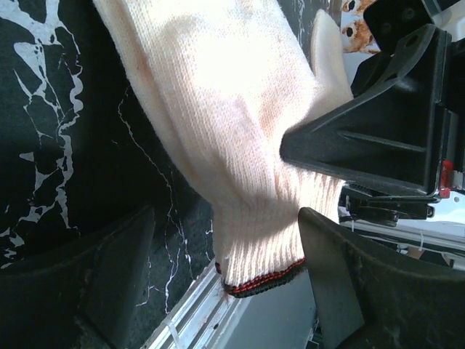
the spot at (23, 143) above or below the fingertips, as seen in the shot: Above.
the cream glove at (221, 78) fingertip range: 7 cm.
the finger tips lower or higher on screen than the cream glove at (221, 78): Lower.
